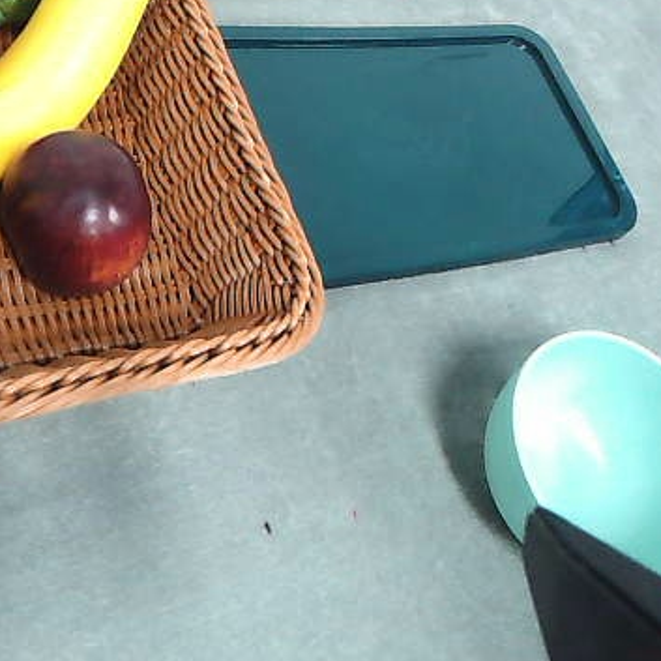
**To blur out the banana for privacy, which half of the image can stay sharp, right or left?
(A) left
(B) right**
B

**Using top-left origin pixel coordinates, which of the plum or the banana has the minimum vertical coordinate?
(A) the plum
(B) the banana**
B

